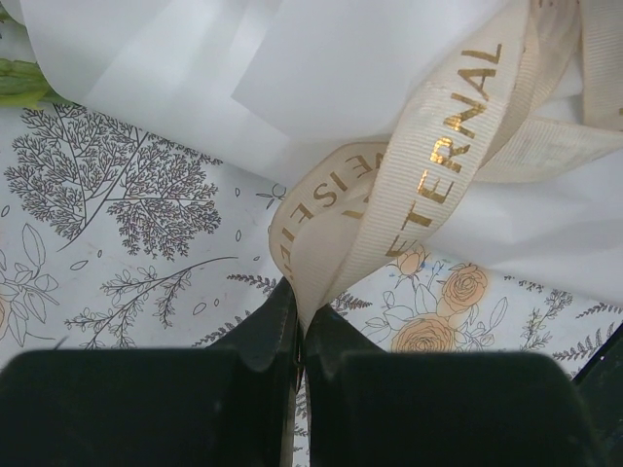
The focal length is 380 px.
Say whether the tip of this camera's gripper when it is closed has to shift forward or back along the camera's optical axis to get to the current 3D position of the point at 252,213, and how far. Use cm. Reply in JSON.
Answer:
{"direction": "forward", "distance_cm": 3.3}

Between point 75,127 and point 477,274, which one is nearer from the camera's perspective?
point 75,127

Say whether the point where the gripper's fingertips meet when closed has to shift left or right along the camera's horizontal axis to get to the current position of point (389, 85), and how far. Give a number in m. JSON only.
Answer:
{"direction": "right", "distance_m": 0.024}

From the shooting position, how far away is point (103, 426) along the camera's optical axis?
30 millimetres

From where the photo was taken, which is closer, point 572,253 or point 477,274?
point 572,253

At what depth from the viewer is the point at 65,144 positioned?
0.526 feet

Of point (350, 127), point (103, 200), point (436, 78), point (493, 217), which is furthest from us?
point (103, 200)

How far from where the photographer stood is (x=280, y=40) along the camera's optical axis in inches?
4.06

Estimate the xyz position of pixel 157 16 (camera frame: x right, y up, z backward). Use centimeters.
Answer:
(-4.1, 6.3, -10.7)

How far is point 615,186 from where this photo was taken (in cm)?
13.4

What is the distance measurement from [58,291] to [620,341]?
1.101 feet

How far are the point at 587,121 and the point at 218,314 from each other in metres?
0.172

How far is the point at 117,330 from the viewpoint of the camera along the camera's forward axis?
190 mm

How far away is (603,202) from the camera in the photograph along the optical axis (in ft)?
0.456

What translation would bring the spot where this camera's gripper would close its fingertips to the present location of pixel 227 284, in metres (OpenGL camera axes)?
(-0.037, -0.006, -0.042)

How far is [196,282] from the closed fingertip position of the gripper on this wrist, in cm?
6.5

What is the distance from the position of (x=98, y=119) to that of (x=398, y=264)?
157mm

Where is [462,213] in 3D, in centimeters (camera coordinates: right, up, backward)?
(6.1, 0.9, -14.6)

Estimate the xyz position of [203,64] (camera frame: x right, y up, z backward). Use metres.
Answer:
(-0.030, 0.051, -0.113)

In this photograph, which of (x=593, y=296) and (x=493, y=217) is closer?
(x=493, y=217)

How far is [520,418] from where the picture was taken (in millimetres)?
30

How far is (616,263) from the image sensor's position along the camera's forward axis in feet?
0.562

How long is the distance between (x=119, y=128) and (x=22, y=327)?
108mm

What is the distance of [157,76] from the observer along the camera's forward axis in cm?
11.5

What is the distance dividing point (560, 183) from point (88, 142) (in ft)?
0.611

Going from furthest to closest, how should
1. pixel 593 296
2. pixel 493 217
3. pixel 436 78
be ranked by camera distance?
pixel 593 296 → pixel 493 217 → pixel 436 78

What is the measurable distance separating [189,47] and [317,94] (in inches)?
1.58
